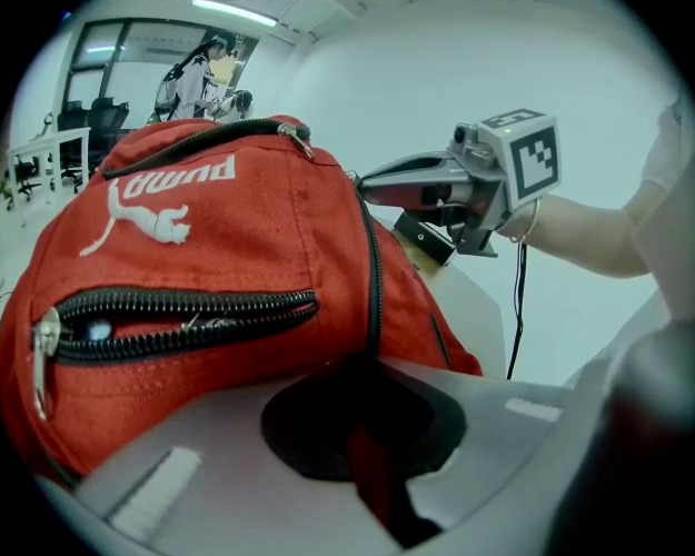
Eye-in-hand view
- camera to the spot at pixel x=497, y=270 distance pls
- 57cm
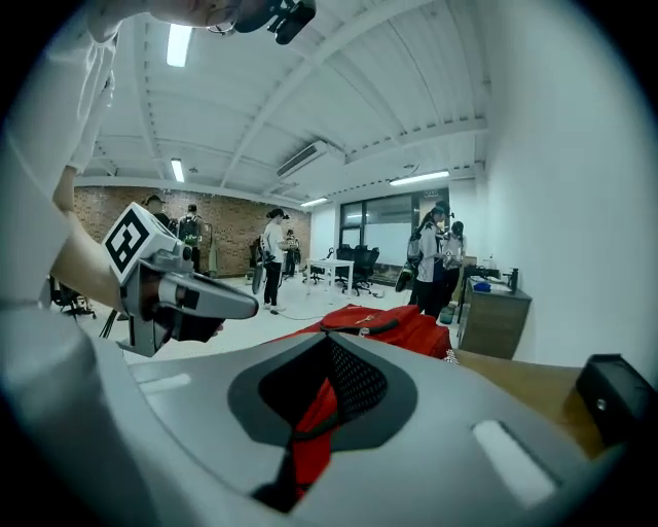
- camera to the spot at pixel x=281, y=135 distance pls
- 223cm
